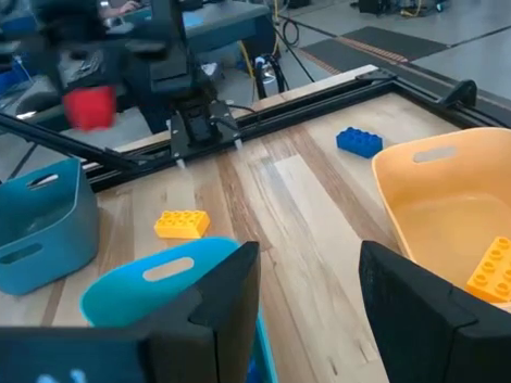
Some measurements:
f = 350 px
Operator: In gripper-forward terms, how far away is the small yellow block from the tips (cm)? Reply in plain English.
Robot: About 31.1 centimetres.
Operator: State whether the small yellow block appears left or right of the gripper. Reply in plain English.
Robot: That's left.
